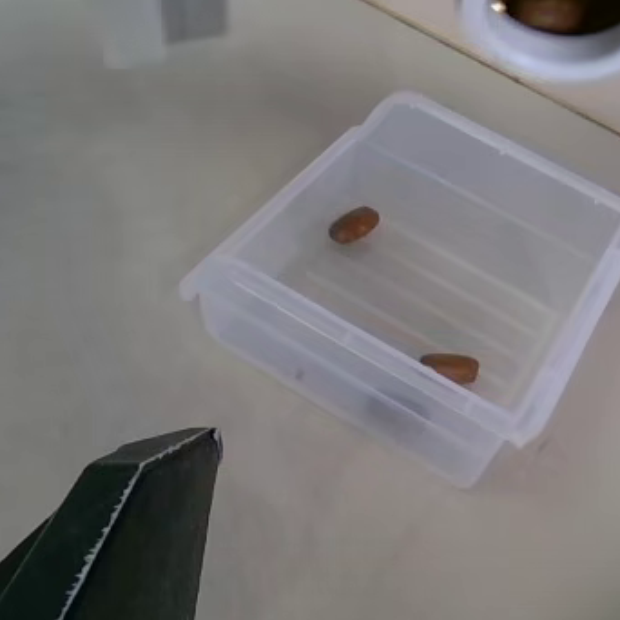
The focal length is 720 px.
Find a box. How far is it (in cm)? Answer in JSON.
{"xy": [341, 361], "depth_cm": 19.0}
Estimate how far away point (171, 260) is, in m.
0.23
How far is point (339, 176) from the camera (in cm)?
24.8
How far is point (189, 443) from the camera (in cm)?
9.1
